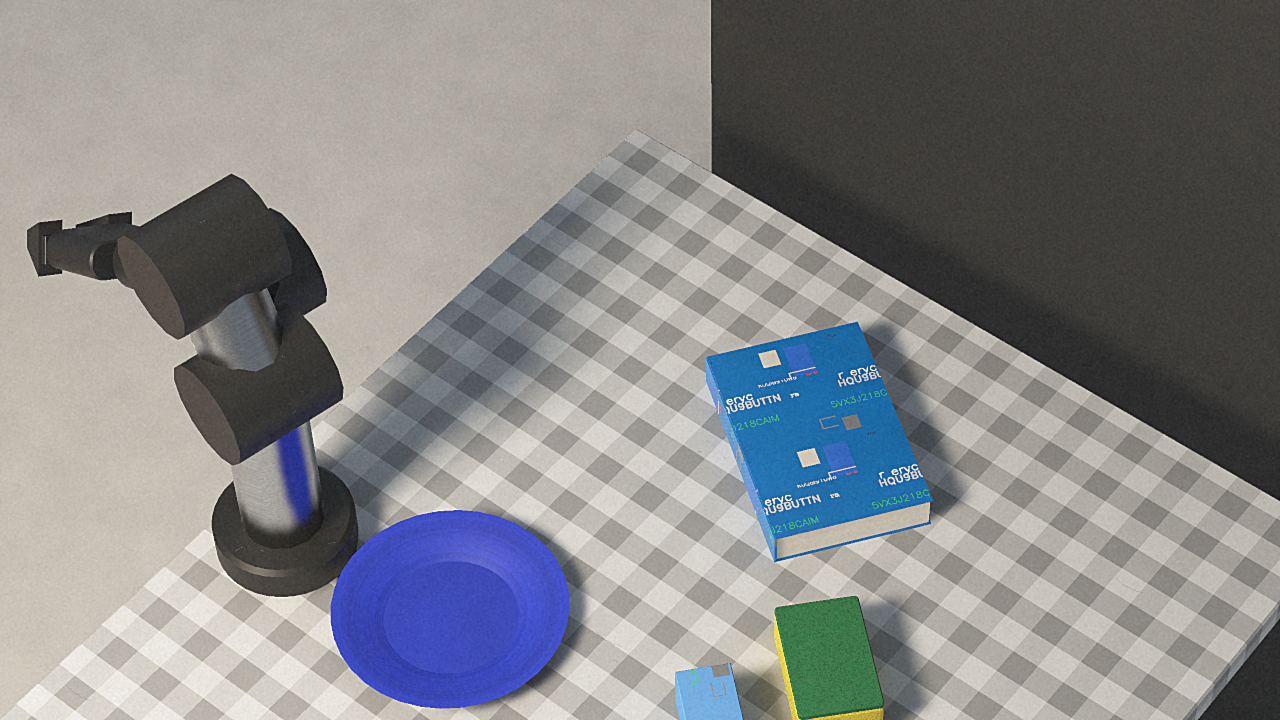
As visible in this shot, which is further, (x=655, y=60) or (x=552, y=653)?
(x=655, y=60)

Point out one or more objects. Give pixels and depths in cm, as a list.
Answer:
- book (817, 441): 250.4 cm

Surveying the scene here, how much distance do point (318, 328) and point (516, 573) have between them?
1.079 m

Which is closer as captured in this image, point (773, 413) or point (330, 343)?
point (773, 413)

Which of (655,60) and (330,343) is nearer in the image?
(330,343)

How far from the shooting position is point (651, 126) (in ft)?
12.029

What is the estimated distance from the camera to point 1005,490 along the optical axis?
98.78 inches

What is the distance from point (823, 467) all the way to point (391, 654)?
1.206 ft

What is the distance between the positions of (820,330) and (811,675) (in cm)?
33.7

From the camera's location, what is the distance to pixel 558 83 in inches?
146.15

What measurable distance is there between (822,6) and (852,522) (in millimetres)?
477

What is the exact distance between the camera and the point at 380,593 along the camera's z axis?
2.451 metres

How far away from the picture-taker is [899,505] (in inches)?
96.99

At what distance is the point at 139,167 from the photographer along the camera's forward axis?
11.952ft

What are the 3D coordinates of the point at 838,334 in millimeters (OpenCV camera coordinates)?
(161, -21, 2572)

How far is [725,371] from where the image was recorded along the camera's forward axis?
2.550 metres

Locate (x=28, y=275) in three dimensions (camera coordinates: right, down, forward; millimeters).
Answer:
(-682, -94, 3545)

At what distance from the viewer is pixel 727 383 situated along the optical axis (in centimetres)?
254.2
